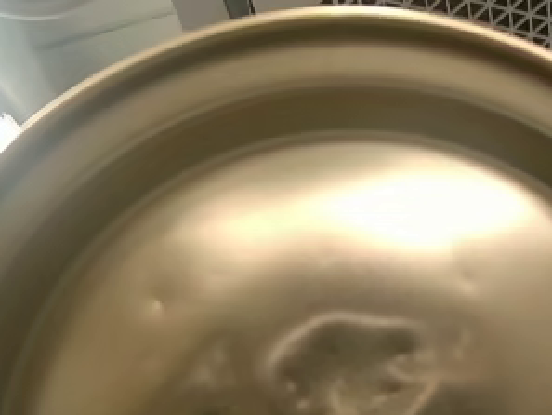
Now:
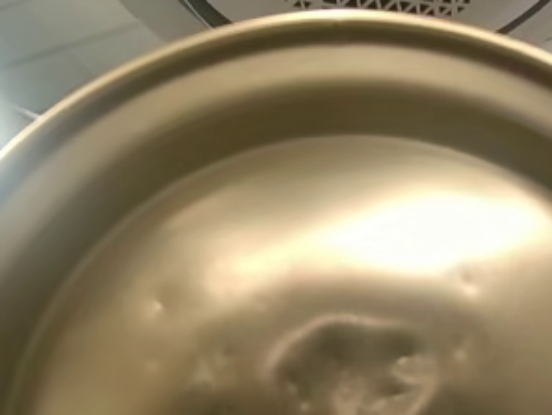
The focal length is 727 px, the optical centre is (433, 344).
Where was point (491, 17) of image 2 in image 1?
out of view
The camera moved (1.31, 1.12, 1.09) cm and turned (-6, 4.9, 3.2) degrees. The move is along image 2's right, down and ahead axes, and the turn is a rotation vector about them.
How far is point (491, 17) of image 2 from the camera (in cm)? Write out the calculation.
Match in image 1: out of view, so can't triangulate
Depth ≈ 140.0 cm
